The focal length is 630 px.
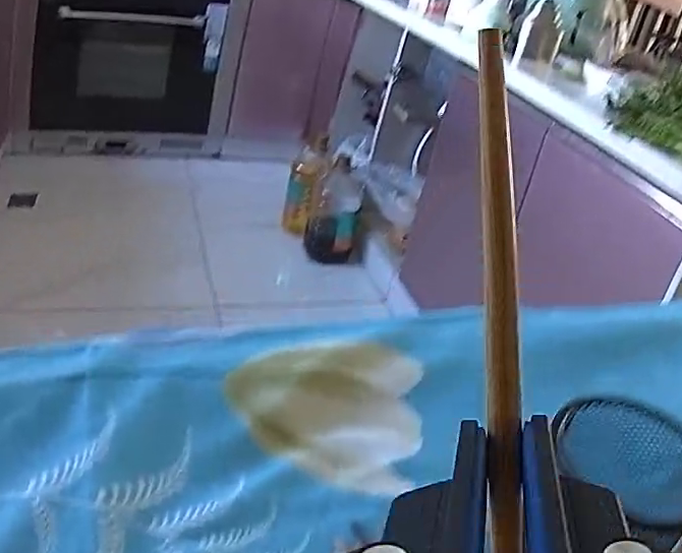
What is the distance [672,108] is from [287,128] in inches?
72.08

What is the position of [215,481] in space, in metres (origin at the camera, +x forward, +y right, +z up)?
(0.323, -0.072, -0.108)

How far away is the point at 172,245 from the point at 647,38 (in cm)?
312.1

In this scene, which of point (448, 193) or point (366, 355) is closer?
point (366, 355)

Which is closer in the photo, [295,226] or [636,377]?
[636,377]

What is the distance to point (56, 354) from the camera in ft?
1.165

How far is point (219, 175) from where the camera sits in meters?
2.381

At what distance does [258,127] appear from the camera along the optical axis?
249.9 cm

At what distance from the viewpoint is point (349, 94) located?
2.163 metres

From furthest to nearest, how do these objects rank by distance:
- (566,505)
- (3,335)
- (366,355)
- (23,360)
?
(3,335), (366,355), (23,360), (566,505)

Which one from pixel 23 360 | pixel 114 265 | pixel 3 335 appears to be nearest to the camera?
pixel 23 360

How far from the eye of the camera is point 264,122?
2.497 metres

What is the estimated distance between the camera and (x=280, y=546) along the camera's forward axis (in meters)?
0.298

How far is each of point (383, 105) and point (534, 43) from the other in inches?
24.29

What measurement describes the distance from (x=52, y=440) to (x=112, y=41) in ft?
7.070

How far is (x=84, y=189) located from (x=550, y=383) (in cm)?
200.3

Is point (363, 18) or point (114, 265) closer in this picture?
point (114, 265)

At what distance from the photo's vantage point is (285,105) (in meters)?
2.479

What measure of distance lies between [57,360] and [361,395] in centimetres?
19.5

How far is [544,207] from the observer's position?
3.716ft

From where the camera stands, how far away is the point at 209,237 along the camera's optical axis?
199.3 centimetres

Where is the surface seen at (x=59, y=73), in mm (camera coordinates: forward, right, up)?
(2104, -1095, 732)

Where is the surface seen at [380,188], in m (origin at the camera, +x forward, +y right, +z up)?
(1.836, 0.112, 0.258)
